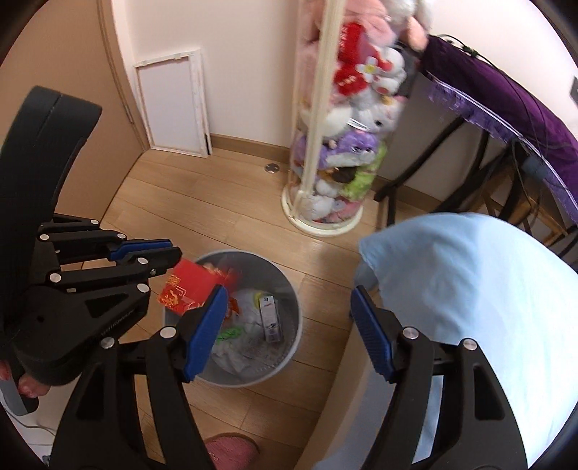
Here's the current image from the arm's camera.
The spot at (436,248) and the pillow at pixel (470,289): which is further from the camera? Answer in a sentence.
The spot at (436,248) is further away.
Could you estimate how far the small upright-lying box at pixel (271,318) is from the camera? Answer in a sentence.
The depth is 52.5 centimetres.
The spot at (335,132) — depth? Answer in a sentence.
I'd estimate 42.2 centimetres.
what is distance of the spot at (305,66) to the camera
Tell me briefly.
Depth: 35.6 centimetres.
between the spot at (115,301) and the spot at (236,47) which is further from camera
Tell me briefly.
Farther: the spot at (236,47)
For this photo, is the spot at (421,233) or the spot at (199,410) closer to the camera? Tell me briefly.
Should be the spot at (421,233).
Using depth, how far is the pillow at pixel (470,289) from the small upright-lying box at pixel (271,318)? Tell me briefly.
About 46.6 centimetres apart.
